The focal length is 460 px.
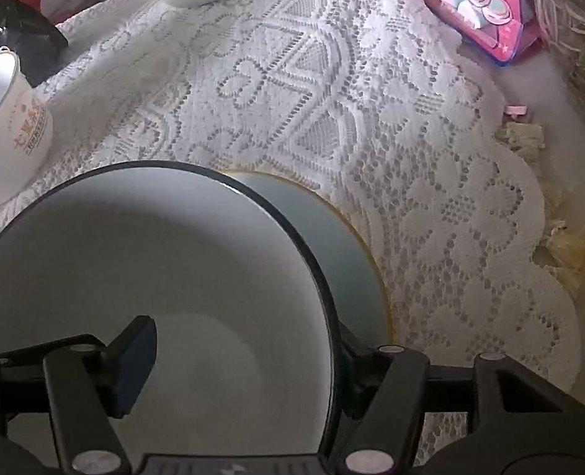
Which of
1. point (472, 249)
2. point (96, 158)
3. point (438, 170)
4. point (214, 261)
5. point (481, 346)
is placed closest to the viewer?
point (214, 261)

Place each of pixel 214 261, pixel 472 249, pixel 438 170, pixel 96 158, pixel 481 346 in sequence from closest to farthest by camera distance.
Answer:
pixel 214 261, pixel 481 346, pixel 472 249, pixel 438 170, pixel 96 158

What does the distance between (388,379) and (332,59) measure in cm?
26.5

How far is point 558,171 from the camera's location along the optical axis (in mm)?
218

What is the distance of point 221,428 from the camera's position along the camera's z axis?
13.7 centimetres

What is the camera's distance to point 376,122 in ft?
0.881

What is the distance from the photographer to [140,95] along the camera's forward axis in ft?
1.182

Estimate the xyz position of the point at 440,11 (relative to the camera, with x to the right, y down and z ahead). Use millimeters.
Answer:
(113, -162, 297)

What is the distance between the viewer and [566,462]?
5.4 centimetres

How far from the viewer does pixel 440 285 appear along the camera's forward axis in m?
0.212

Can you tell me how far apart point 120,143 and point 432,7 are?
0.861ft

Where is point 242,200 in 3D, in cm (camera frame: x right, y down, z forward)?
(-1.3, -1.0, 12.3)

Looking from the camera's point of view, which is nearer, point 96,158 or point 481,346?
point 481,346

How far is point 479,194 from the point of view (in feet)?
0.736

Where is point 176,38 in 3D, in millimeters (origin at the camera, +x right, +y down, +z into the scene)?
(-102, -181, 383)

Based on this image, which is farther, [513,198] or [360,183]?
[360,183]

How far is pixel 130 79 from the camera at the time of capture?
0.378 m

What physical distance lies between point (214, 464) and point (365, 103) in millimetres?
253

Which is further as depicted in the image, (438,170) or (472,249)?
(438,170)

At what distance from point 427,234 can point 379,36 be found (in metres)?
0.152

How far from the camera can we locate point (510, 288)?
7.75 inches

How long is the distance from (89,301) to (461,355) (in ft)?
0.515

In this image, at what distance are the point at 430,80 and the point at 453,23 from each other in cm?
6.4
